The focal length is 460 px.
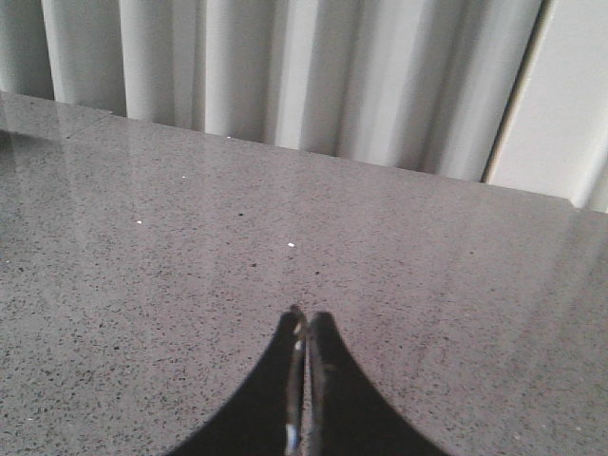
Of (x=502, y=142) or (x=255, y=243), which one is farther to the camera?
(x=502, y=142)

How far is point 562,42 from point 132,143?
1.815ft

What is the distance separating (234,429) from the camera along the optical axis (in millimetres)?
67

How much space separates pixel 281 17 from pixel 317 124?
0.151 meters

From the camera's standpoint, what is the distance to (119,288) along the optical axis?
382 millimetres

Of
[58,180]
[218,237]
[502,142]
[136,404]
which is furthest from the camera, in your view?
[502,142]

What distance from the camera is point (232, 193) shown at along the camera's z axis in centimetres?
54.4

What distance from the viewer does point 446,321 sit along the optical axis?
0.398m

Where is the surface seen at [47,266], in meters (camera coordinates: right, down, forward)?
(-0.219, 0.041, 0.393)

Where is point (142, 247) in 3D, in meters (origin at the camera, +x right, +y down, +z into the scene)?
(-0.153, 0.027, 0.432)

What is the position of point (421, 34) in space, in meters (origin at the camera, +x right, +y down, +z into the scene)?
(0.143, -0.231, 0.591)

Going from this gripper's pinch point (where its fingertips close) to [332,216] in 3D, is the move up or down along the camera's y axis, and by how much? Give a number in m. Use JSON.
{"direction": "up", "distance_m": 0.034}

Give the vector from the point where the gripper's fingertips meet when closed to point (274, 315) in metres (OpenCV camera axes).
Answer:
(-0.028, 0.048, 0.261)

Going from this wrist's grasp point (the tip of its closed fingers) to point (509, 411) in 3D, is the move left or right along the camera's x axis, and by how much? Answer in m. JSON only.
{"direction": "right", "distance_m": 0.140}

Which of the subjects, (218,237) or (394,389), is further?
(218,237)

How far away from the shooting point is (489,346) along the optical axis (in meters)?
0.379

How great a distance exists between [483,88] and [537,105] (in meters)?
0.070

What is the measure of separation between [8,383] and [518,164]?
2.016 ft

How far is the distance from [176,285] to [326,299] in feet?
0.421

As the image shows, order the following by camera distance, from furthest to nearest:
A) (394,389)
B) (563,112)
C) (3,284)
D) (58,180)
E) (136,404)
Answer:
(563,112), (58,180), (3,284), (394,389), (136,404)

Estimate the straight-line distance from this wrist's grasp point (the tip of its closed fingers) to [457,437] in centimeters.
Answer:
23.7

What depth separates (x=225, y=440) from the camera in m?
0.064

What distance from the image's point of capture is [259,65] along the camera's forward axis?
672 mm

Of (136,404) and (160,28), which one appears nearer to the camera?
(136,404)

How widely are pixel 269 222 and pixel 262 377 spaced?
0.418 m

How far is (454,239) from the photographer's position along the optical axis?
20.30 inches

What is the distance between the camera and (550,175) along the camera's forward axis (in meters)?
0.637
